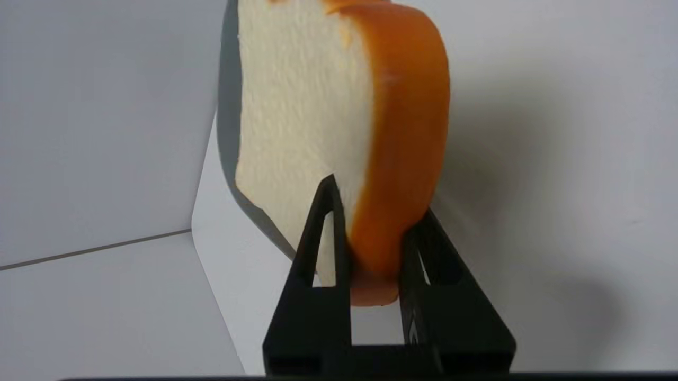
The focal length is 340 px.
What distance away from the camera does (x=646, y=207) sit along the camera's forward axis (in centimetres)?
8.8

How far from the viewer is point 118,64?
0.234 meters

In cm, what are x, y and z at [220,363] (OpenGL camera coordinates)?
(-10.7, -16.4, -31.6)

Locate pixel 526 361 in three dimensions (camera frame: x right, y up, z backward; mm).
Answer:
(66, -60, -117)

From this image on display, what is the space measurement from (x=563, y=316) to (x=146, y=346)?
32.6cm

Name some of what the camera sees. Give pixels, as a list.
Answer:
- toast slice [308,106]

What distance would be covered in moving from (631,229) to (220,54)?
0.271m

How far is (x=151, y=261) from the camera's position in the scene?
0.357 metres

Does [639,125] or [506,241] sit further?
[506,241]

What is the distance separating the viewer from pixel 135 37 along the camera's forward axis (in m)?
0.226

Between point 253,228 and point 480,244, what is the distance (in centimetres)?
18.6

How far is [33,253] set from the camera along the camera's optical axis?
0.305m

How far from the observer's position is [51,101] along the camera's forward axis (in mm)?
232

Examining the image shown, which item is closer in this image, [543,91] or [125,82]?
[543,91]

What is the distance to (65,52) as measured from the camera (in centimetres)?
21.4

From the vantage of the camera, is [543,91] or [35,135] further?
[35,135]

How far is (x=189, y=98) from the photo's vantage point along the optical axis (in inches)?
11.17
